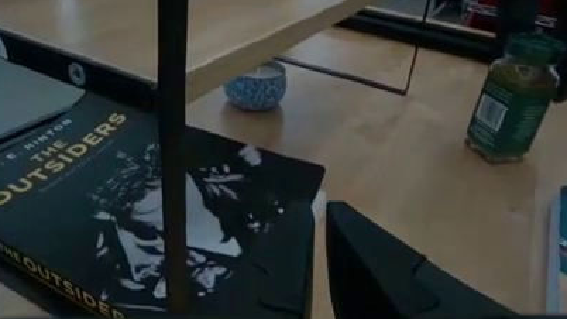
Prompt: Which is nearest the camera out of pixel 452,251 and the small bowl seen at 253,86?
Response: pixel 452,251

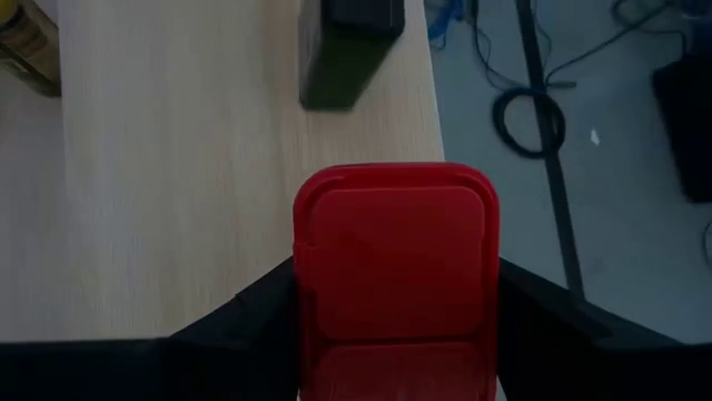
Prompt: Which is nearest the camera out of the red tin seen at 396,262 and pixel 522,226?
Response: red tin seen at 396,262

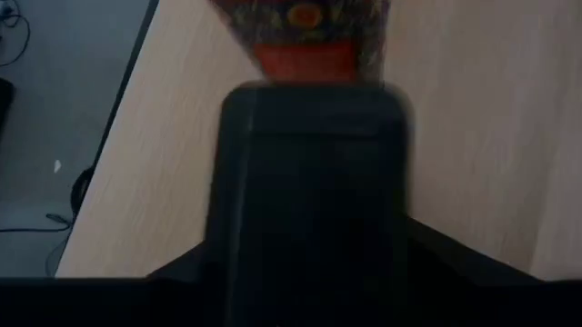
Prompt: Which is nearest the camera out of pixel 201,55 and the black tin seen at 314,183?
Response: black tin seen at 314,183

